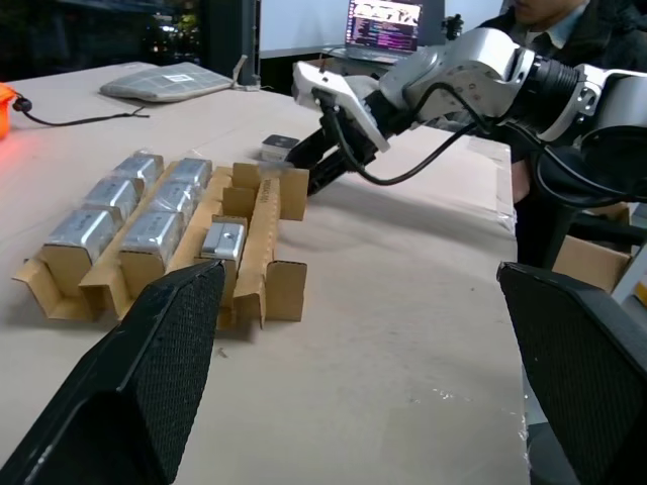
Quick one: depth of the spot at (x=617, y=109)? Roughly 0.310 metres.
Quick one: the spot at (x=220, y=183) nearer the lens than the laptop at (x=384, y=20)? yes
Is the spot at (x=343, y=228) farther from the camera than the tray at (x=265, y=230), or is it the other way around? I think the spot at (x=343, y=228).
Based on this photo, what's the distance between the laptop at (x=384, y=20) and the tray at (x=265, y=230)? Estimated: 1.514 metres.
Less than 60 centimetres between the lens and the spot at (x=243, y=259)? yes
